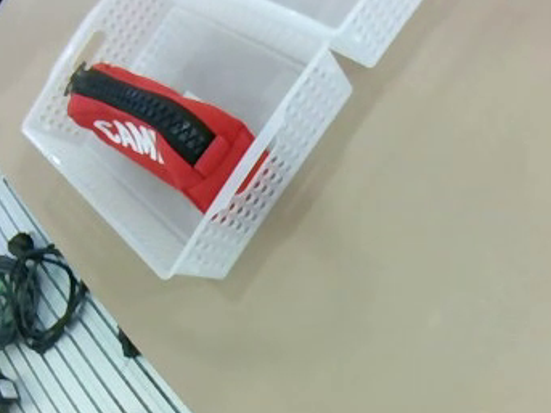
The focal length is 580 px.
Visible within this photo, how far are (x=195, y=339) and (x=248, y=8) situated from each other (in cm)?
28.3

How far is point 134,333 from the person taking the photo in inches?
20.46

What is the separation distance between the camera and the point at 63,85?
0.59 m

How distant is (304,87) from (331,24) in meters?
0.12

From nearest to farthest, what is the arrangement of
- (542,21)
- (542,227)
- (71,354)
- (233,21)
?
(542,227)
(542,21)
(233,21)
(71,354)

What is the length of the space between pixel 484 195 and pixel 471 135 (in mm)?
47

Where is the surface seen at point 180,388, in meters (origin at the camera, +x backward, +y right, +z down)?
(-0.476, -0.082, 0.153)

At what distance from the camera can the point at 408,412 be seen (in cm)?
37.5

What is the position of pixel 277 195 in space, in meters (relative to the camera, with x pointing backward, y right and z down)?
(-0.474, 0.001, -0.009)

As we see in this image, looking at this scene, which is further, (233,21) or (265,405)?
(233,21)

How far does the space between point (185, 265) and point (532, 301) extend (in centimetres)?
24.8

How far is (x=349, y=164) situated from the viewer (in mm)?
455

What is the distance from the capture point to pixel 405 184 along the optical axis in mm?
427

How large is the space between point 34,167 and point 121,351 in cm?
25.2

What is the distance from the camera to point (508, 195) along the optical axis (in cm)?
38.5

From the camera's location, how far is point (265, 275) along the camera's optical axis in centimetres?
46.5

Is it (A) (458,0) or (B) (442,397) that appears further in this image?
(A) (458,0)

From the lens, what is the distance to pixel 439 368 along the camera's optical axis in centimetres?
37.4

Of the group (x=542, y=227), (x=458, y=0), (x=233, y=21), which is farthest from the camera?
(x=233, y=21)

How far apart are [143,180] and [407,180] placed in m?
0.27

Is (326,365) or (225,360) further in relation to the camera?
(225,360)

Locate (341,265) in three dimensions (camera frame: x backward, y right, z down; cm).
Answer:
(-43.3, 4.9, 4.4)

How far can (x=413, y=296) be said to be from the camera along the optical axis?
15.70 inches
